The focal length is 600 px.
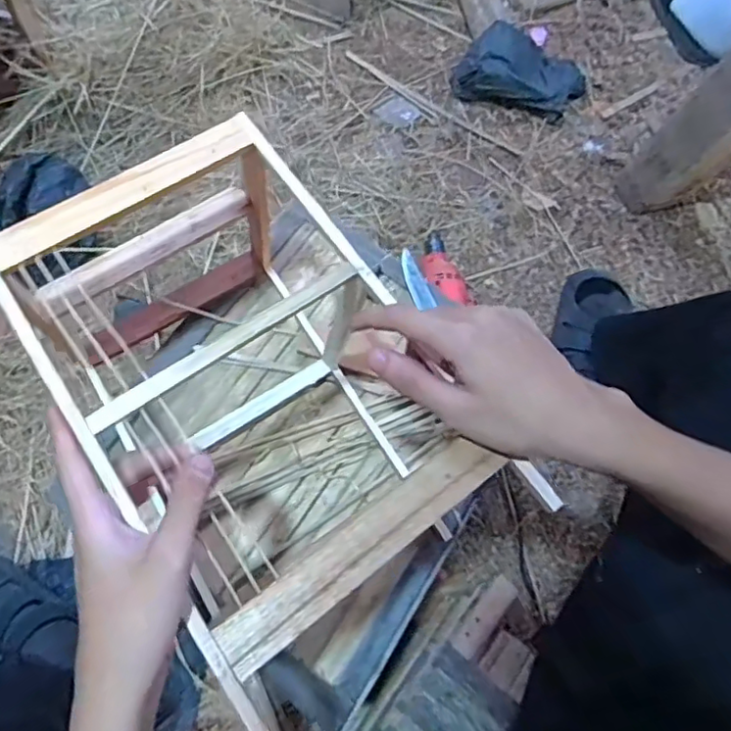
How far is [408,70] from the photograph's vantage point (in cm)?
121.3

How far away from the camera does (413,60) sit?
1.225 metres

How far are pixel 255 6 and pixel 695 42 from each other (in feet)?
2.950

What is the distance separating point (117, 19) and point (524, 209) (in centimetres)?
82.6

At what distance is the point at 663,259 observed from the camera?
3.518 feet

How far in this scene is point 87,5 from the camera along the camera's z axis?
1.038 meters

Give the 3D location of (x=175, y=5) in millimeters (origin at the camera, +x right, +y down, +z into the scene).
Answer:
(-351, -667, 1032)

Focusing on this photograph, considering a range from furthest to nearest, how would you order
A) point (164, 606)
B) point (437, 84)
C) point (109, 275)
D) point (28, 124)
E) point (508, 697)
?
point (437, 84) → point (28, 124) → point (508, 697) → point (109, 275) → point (164, 606)

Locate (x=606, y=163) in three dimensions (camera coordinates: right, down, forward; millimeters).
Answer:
(439, -375, 1114)

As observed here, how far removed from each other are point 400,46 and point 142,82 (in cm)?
54.5

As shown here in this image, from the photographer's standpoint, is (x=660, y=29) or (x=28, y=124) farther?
(x=660, y=29)

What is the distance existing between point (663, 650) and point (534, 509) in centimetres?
40.6

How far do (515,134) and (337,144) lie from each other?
0.347m

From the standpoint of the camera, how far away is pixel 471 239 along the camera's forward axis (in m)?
1.082

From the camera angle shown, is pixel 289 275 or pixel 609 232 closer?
pixel 289 275

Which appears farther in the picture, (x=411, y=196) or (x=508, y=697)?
(x=411, y=196)

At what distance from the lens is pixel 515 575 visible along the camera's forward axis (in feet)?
3.000

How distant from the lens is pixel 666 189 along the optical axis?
0.964 metres

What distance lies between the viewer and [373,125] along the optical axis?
1157 mm

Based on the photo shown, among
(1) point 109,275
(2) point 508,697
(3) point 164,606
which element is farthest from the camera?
(2) point 508,697

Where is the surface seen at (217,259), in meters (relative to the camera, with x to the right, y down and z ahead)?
(-0.268, -0.193, 1.051)

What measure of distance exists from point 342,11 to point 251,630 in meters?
1.221

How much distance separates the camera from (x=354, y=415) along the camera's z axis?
60.9 centimetres
